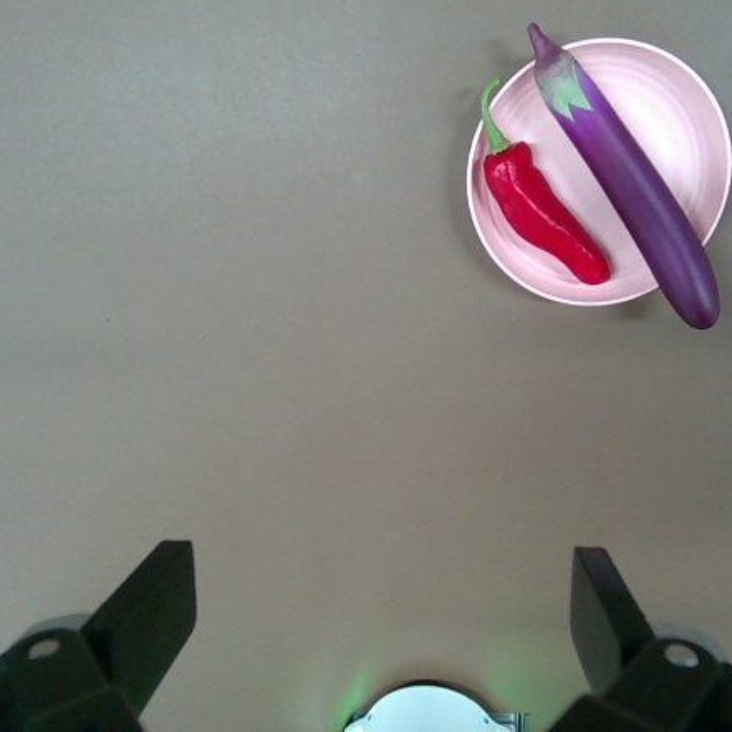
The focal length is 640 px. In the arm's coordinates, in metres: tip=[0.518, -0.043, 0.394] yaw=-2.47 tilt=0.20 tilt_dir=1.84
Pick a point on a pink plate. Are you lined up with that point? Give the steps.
Pink plate: at (681, 118)
Going straight down, the gripper lands at: (448, 288)
Gap right in the image ≈ 0.179 m
Gap up in the image ≈ 0.134 m
Image right, in the arm's axes = (cos(yaw), sin(yaw)) = (cos(-2.47), sin(-2.47)) = (-0.783, -0.622)
Image up, in the arm's axes = (-sin(yaw), cos(yaw)) = (0.622, -0.783)
Move = gap right × image right + gap up × image up = 0.179 × (-0.783, -0.622) + 0.134 × (0.622, -0.783) = (-0.057, -0.216) m
New position = tip + move = (0.518, -0.043) + (-0.057, -0.216) = (0.461, -0.259) m
Length of the move = √((-0.057)² + (-0.216)²) = 0.223 m
Lined up (within 0.02 m)? 0.223 ≥ 0.02, so no
